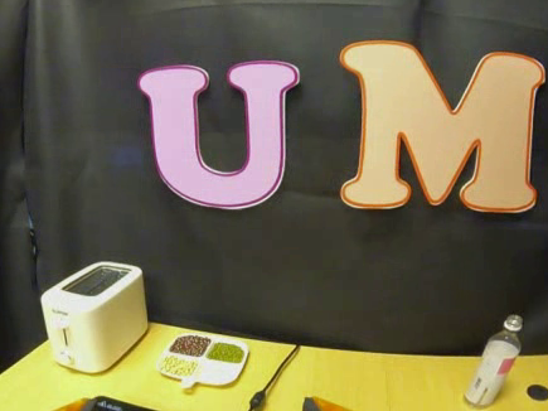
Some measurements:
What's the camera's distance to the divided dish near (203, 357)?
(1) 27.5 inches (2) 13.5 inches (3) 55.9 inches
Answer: 1
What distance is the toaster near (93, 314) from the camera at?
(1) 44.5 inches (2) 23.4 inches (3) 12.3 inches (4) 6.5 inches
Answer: 2
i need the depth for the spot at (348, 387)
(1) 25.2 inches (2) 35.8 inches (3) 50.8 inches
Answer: 1
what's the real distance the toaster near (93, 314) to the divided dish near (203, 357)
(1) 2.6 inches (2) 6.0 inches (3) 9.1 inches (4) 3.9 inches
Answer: 3
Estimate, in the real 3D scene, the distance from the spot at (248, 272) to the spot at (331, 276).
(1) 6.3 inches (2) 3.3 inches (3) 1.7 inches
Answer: 1
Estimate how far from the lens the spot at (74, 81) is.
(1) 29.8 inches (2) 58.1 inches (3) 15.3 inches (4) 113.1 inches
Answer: 1
